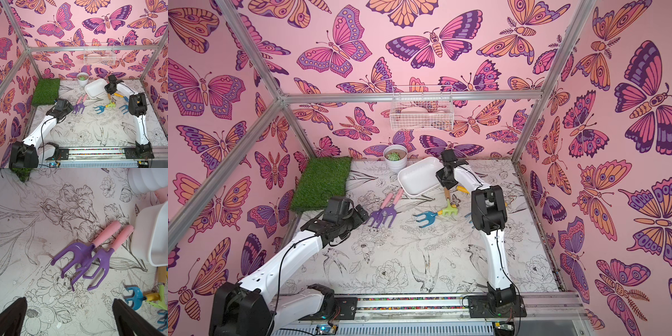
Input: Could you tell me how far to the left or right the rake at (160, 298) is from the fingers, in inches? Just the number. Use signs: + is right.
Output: 12.1
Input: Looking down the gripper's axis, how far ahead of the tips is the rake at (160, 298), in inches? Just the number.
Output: 6.1
